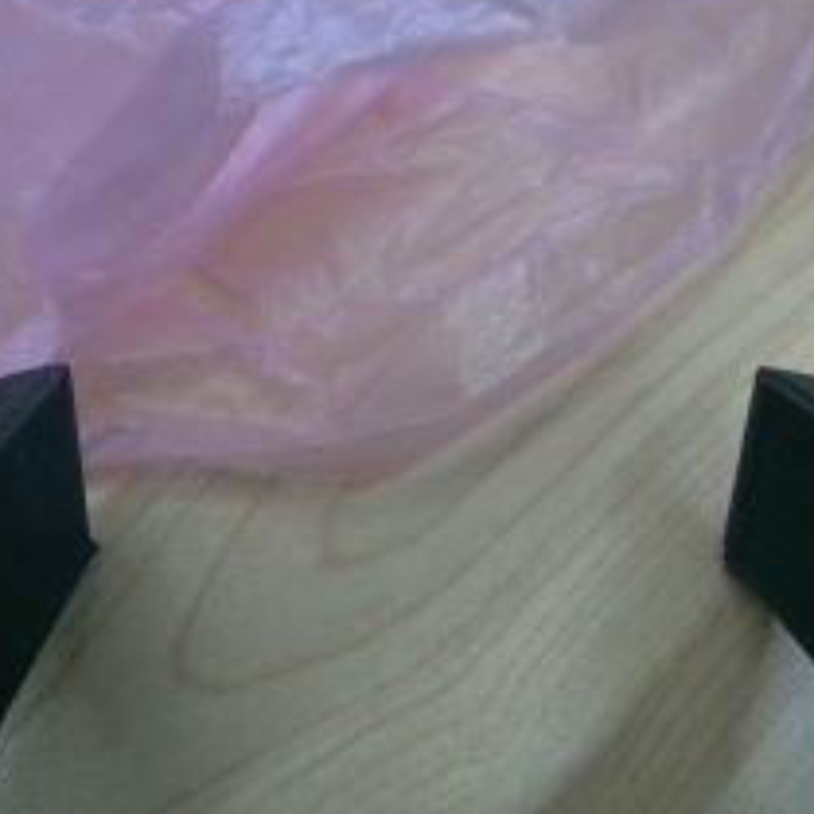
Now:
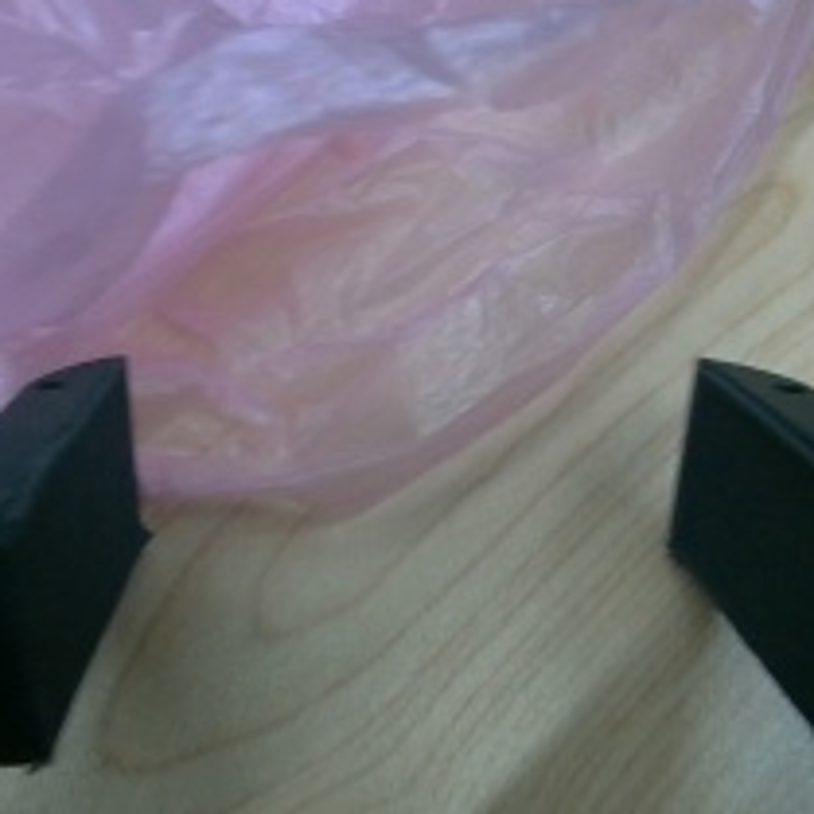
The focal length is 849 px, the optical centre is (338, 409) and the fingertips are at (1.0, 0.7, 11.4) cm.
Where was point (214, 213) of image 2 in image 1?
[261, 167]
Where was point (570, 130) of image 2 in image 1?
[615, 97]
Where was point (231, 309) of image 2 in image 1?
[271, 267]
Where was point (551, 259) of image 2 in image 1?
[596, 225]
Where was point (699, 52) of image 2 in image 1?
[748, 18]
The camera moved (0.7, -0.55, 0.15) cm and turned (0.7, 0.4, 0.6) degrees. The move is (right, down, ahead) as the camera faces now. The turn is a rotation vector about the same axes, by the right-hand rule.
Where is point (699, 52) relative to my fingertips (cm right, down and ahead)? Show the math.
Same point in image 1: (748, 18)
Lens distortion: small
Corrected for the turn = (748, 18) rotated by (-0.7, -0.4, -0.6) degrees = (734, 28)
Disparity in x = 734 - 699 = 35 px
Pixels from centre = 734 - 338 = 396 px
Depth = (focal length * move right - pixels from centre * move ahead) / disparity = (849 * 0.7 - 396 * 0.15) / 35 = (594.3 - 59.4) / 35 = 534.9 / 35 = 15.3 cm
Right of the camera = (x - centre x) * depth / focal length = (699 - 338) * 15.3 / 849 = 6.5 cm
Down from the camera = (y - centre y) * depth / focal length = (52 - 409) * 15.3 / 849 = -6.4 cm
From the fingertips = (right, down, depth) - fingertips = (6.5, -6.4, 15.3) - (1.0, 0.7, 11.4) = (5.5, -7.1, 3.9) cm
Between the fingers? no
